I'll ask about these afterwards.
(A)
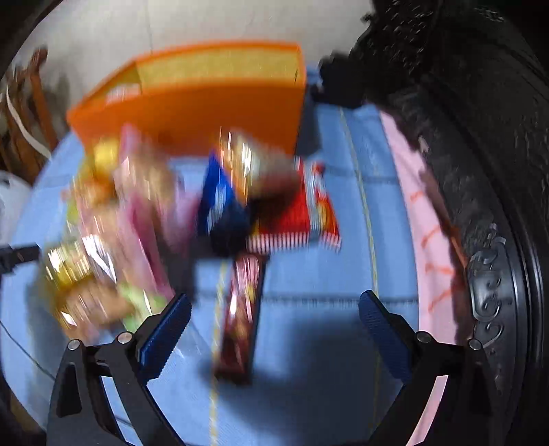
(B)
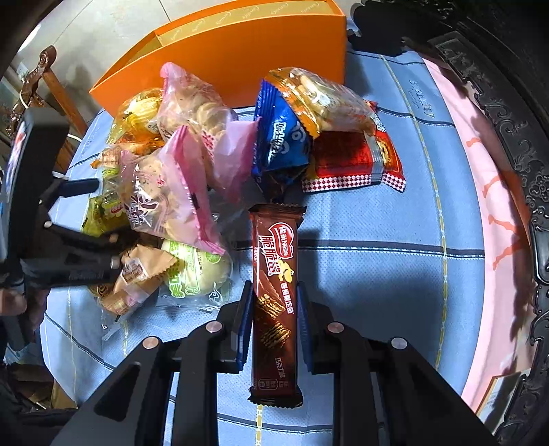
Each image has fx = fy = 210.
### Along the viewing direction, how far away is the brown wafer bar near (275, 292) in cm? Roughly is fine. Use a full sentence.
The distance between the lens and the brown wafer bar near (275, 292) is 10 cm.

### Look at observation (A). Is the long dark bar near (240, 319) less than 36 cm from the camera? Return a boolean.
true

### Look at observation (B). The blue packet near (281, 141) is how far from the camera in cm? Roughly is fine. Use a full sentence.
Relative to the camera, the blue packet near (281, 141) sits at a depth of 13 cm.

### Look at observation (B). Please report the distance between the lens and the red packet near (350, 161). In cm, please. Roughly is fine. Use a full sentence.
The red packet near (350, 161) sits 16 cm from the camera.

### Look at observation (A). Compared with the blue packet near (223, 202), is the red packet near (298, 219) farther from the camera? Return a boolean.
true

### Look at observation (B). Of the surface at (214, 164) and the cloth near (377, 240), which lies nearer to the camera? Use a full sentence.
Between the surface at (214, 164) and the cloth near (377, 240), the one more in the foreground is the surface at (214, 164).

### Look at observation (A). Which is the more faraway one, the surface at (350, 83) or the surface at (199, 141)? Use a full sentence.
Between the surface at (199, 141) and the surface at (350, 83), the one that lies farther from the camera is the surface at (350, 83).

